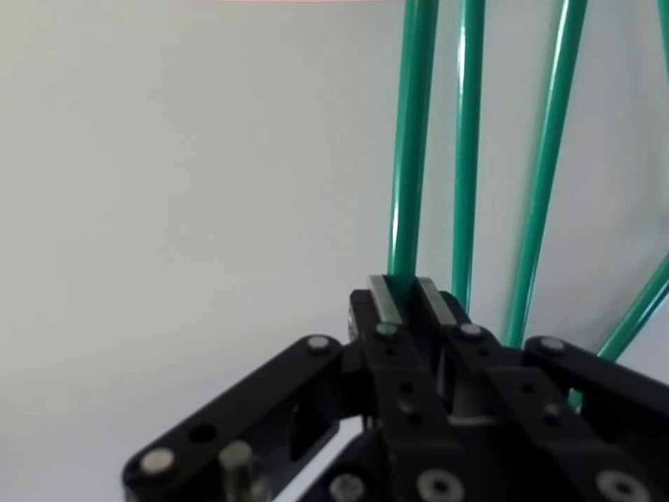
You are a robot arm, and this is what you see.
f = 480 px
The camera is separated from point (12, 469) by 27.5 cm.
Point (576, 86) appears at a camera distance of 20.9 cm.
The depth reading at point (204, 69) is 18.0 cm.
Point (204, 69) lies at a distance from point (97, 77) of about 4.0 cm.
